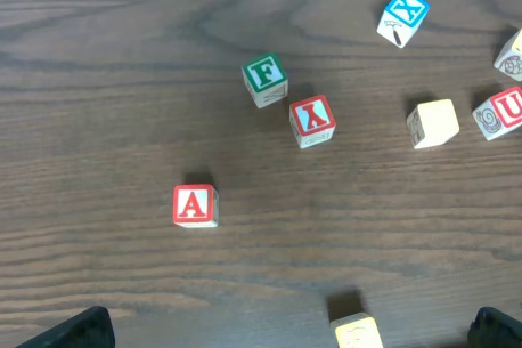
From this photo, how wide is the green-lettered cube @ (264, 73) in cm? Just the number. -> 3.4
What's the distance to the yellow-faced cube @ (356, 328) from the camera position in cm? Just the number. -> 27.2
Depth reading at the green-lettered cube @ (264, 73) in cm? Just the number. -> 31.1
